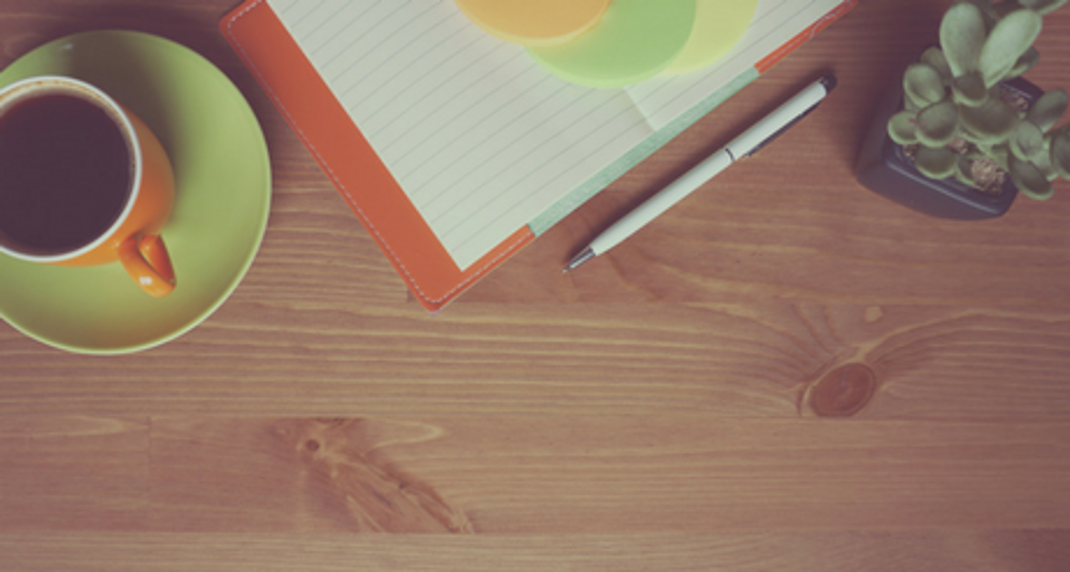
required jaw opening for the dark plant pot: 2.6in
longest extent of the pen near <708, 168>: 5.6in
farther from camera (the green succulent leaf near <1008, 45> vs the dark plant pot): the dark plant pot
